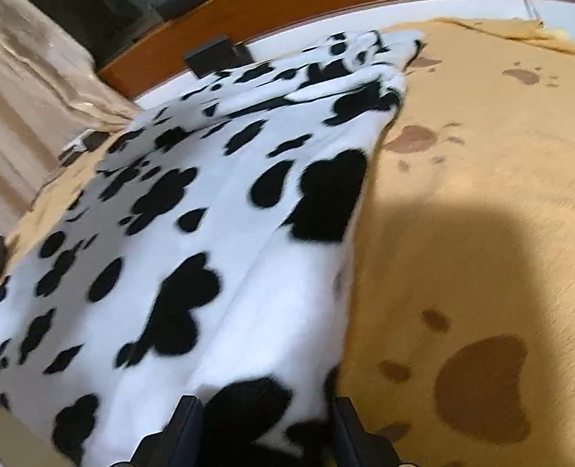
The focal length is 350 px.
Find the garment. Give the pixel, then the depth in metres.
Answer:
(174,232), 0.254 metres

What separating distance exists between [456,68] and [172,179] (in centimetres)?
31.9

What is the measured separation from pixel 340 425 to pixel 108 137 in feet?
3.01

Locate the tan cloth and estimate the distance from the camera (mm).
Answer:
(513,255), 142 mm

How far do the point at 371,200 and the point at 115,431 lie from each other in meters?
0.19

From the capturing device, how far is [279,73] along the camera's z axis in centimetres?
40.0

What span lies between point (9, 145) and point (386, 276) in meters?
1.17

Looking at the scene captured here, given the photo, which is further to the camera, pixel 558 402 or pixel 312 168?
pixel 312 168

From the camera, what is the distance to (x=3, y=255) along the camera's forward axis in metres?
0.56

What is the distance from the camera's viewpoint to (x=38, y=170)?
931 millimetres

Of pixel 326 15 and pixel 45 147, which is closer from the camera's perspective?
pixel 326 15

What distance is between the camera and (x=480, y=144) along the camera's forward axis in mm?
211

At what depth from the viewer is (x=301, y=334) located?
12.6 centimetres

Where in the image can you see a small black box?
(213,57)

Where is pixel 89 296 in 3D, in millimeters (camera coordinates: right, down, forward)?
(-162, 46, 253)

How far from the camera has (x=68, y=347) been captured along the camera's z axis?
218mm

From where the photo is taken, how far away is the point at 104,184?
45.3cm

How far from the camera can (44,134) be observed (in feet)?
2.86

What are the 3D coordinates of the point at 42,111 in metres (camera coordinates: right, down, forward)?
(-0.678, -0.398, 0.796)

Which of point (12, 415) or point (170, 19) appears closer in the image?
point (12, 415)
